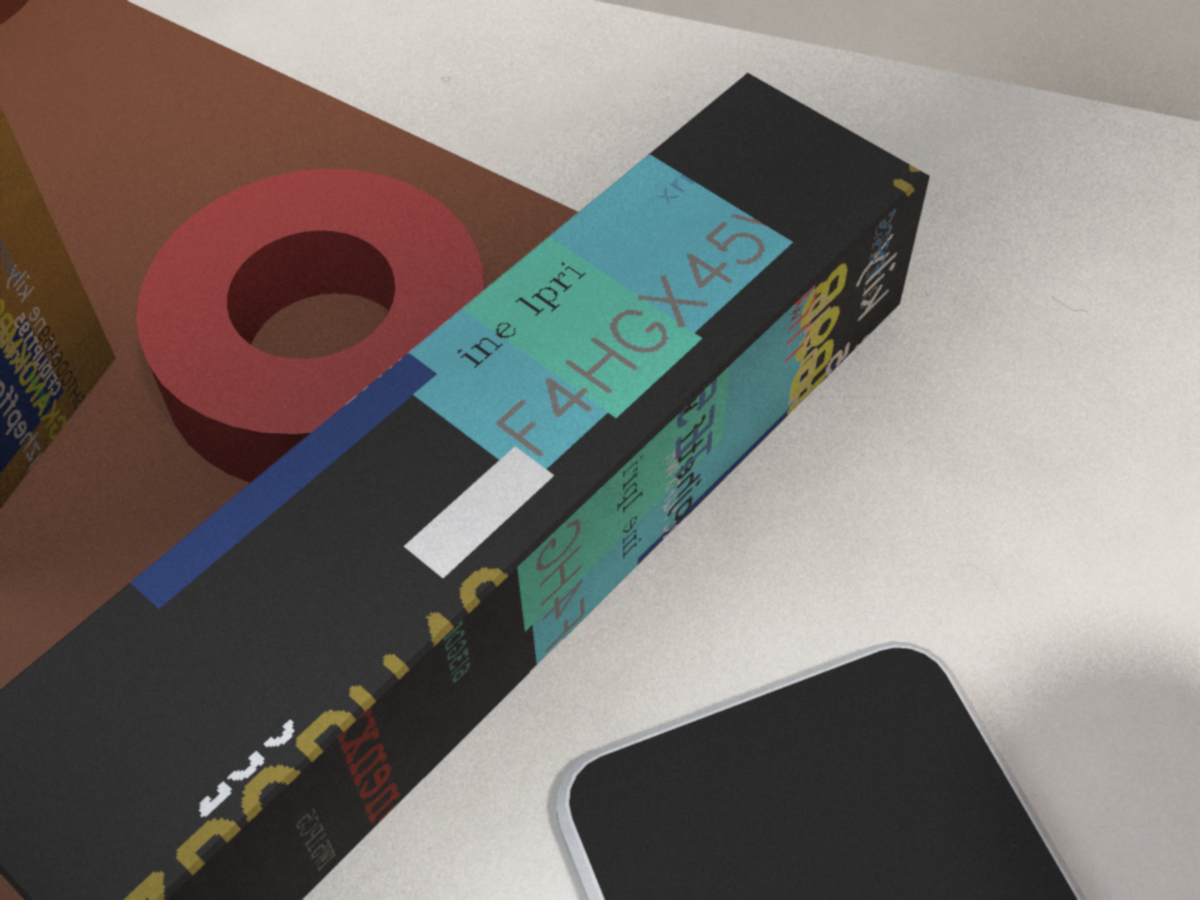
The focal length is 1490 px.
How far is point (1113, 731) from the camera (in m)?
0.252
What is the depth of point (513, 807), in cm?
24.6
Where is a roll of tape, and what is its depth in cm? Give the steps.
Pixel: (279, 268)
Edge pixels: (163, 397), (416, 188)
Size in pixels = √((416 - 163)² + (397 - 188)²) = 328 px
Actual size ≈ 6.6 cm
Depth = focal length · actual size / size in pixels = 1490 · 6.6 / 328 = 30.0 cm
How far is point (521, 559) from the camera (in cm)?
22.9
